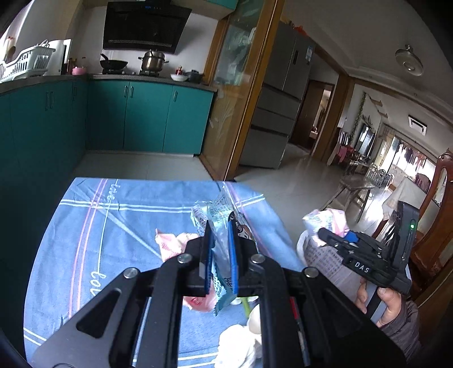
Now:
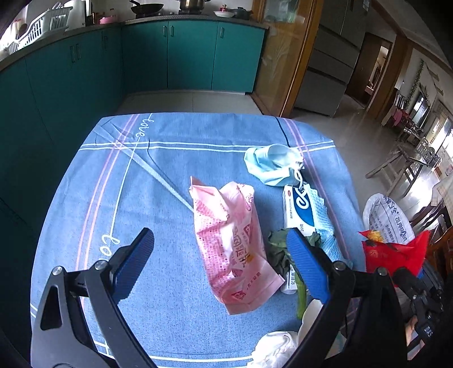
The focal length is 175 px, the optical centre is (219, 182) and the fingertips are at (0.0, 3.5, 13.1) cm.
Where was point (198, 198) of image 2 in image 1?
[162, 241]
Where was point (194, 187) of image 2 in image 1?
[158, 235]
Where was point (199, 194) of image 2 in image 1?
[162, 239]
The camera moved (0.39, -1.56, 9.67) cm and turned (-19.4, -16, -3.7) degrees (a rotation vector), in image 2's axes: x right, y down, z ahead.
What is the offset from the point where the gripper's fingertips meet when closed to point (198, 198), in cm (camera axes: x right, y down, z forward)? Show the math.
Match in image 1: (162, 241)
Lens distortion: too large to triangulate
Estimated depth: about 14.5 cm
Right of the camera = (x - centre x) * depth / focal length = (198 - 219) * 14.5 / 175 = -1.7 cm
Down from the camera = (y - centre y) * depth / focal length = (198 - 182) * 14.5 / 175 = 1.3 cm
Offset = (right, down, depth) - fingertips = (-1.7, 1.3, 14.5) - (0.0, 3.5, 13.1) = (-1.7, -2.2, 1.4) cm
Would the fingertips close on that exact spot? no
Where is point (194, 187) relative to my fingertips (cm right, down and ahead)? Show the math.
Match in image 1: (158, 235)
Lens distortion: too large to triangulate
Estimated depth: about 15.3 cm
Right of the camera = (x - centre x) * depth / focal length = (194 - 219) * 15.3 / 175 = -2.2 cm
Down from the camera = (y - centre y) * depth / focal length = (187 - 182) * 15.3 / 175 = 0.4 cm
Offset = (right, down, depth) - fingertips = (-2.2, 0.4, 15.3) - (0.0, 3.5, 13.1) = (-2.2, -3.1, 2.2) cm
Would the fingertips close on that exact spot? no
